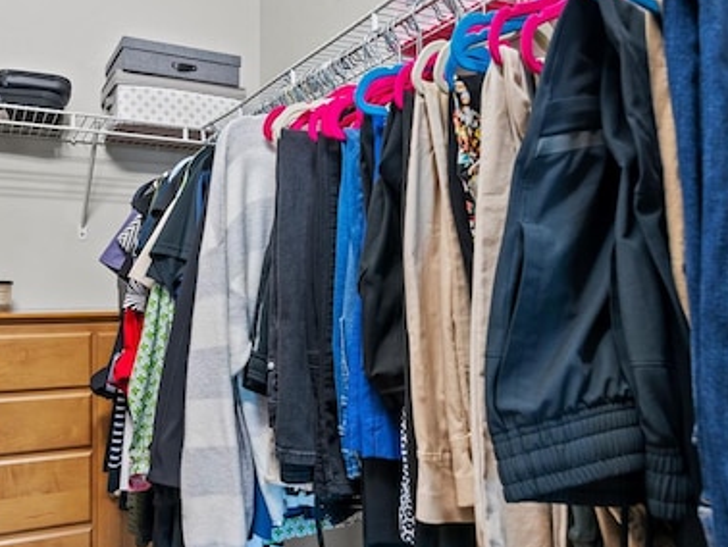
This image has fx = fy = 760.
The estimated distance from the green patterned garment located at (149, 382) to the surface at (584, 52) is 104.8 cm.
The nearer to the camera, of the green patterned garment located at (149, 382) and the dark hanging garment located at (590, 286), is the dark hanging garment.
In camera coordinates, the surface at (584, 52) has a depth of 74.9 cm.
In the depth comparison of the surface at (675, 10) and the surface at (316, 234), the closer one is the surface at (675, 10).
